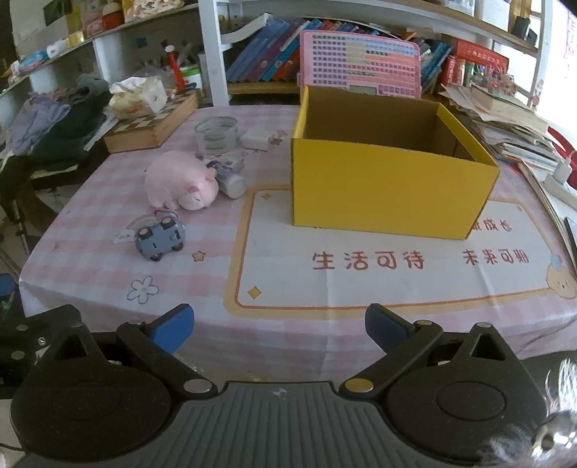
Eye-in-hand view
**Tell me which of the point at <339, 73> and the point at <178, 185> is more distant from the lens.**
The point at <339, 73>

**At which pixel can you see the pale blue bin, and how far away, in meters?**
No pale blue bin visible

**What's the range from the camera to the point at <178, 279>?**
Around 0.285 m

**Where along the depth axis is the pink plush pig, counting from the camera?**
Around 0.327 m

